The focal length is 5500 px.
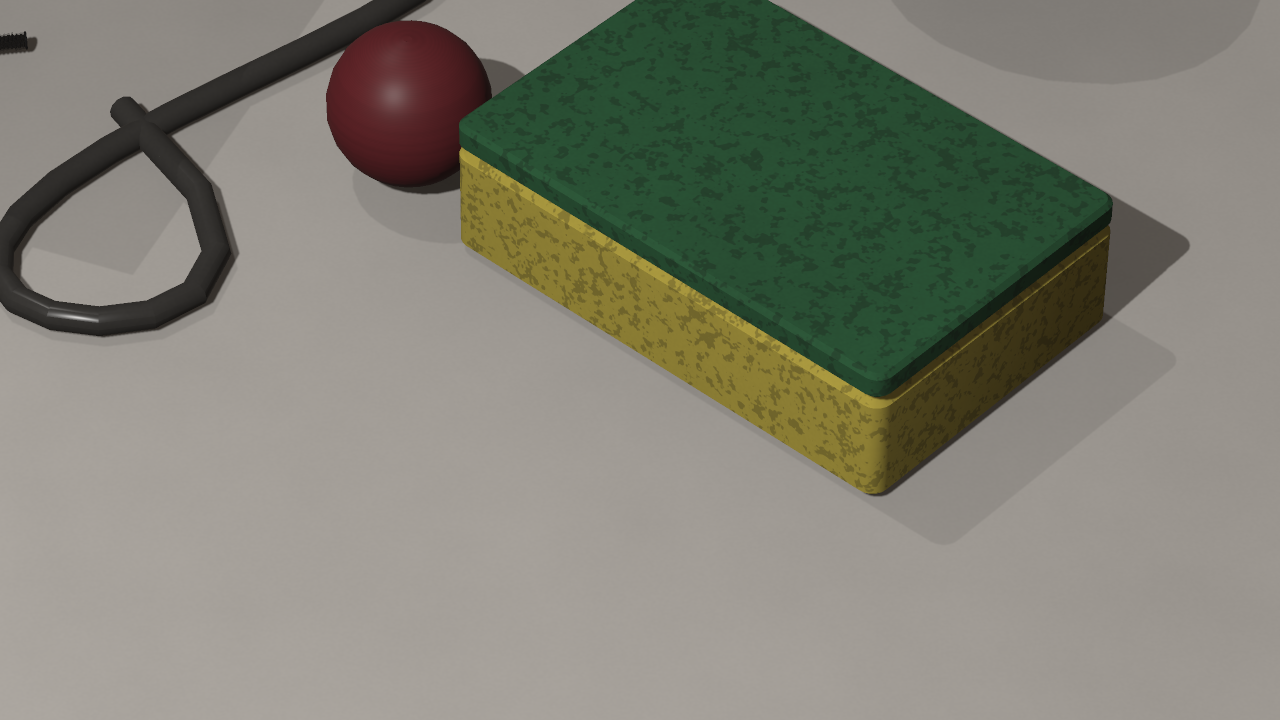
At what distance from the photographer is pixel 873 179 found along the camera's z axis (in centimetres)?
104.7

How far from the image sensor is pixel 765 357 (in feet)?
3.367

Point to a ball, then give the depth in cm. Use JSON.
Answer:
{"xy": [404, 101], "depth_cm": 107.0}

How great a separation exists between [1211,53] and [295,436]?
216mm

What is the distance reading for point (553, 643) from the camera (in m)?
1.000

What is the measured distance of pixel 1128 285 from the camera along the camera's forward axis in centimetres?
107.3

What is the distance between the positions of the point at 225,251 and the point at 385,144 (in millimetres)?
38

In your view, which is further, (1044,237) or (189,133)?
(189,133)

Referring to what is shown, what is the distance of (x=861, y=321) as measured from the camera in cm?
101.7

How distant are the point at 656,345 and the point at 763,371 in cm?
2.9

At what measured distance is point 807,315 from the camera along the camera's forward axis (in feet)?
3.342

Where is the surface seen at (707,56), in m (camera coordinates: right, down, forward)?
(0.013, -0.059, 1.074)

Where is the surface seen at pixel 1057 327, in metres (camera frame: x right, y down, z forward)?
(0.080, -0.006, 1.050)

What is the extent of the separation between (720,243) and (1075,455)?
3.08 inches

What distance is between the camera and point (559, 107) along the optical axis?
1.062 meters

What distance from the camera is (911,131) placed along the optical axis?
1058 mm

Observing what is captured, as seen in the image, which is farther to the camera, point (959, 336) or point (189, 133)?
point (189, 133)
